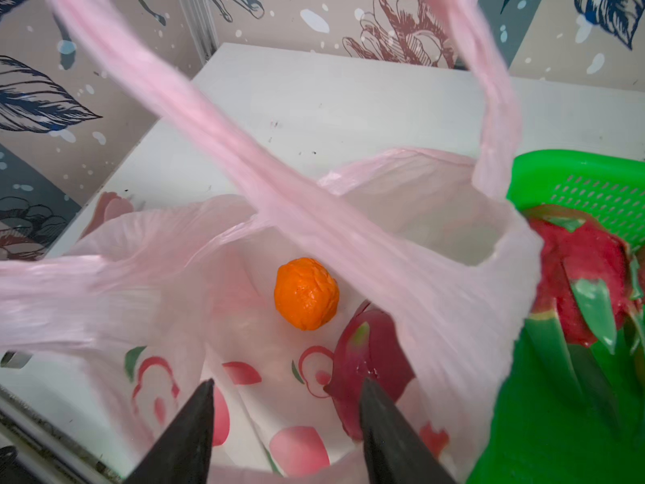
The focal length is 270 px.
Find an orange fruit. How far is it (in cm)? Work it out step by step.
Pixel: (307, 288)
Opposite edges: (281, 266), (328, 321)
Size in pixels = √((328 - 281)² + (321 - 266)²) = 72 px
Actual size ≈ 7.0 cm
Distance = focal length × actual size / size in pixels = 270 × 7.0 / 72 = 26.2 cm
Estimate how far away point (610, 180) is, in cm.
26.6
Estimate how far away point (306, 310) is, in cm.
26.6
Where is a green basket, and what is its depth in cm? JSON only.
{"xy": [552, 442], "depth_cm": 24.1}
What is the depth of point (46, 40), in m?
0.404
